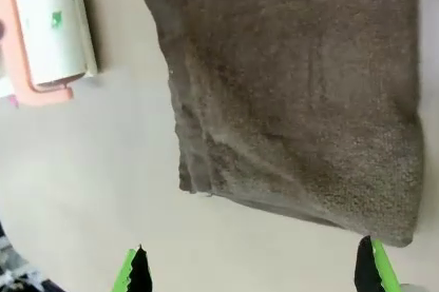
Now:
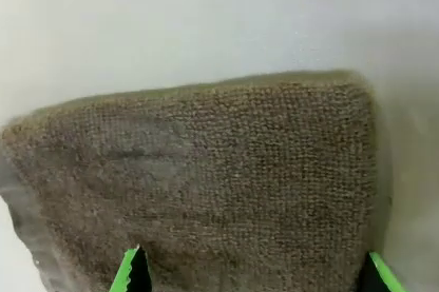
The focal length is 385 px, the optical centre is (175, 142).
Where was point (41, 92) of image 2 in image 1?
out of view
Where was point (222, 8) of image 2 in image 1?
out of view
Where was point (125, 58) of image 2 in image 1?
out of view
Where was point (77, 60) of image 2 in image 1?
out of view
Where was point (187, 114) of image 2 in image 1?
out of view
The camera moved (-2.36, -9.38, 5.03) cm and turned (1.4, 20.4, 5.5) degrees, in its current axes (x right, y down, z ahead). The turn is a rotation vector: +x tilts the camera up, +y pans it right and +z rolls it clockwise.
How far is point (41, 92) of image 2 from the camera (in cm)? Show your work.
Same point in image 1: out of view, so can't triangulate
Depth ~ 15.6 cm
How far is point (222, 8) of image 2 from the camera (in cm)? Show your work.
Same point in image 1: out of view, so can't triangulate
Depth ~ 11.6 cm
